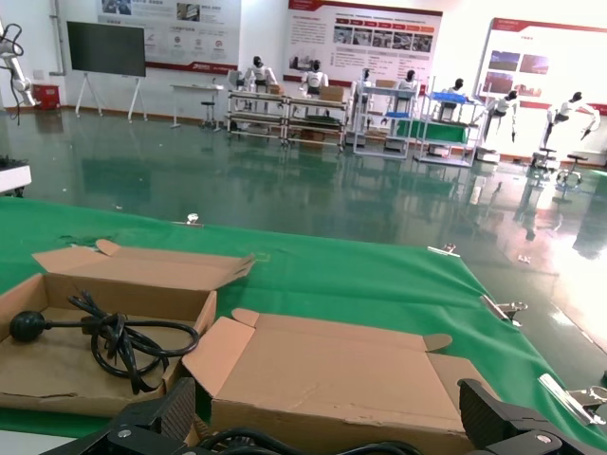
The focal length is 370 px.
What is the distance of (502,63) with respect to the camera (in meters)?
6.185

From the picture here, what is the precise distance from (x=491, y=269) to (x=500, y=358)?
8.868 ft

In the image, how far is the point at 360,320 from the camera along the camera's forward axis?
1.859 feet

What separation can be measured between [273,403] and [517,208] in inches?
199.74

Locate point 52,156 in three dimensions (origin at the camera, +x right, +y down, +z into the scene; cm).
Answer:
(-295.1, -85.4, 429.0)

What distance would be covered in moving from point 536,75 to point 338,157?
11.955 feet

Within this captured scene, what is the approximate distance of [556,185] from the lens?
5.824 meters

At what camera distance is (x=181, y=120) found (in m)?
6.947

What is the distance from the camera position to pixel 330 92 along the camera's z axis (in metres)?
6.456

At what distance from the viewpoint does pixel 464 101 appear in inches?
242.58

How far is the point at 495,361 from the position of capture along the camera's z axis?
502 millimetres

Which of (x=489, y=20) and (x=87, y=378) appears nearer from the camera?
(x=87, y=378)

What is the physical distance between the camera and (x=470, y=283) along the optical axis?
72.1 cm

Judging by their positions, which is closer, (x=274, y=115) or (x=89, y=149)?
(x=89, y=149)

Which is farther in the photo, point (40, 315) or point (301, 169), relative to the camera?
point (301, 169)

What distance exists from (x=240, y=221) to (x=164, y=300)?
271.3 centimetres

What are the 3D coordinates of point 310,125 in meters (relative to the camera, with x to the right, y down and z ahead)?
(0.089, -1.843, 6.561)
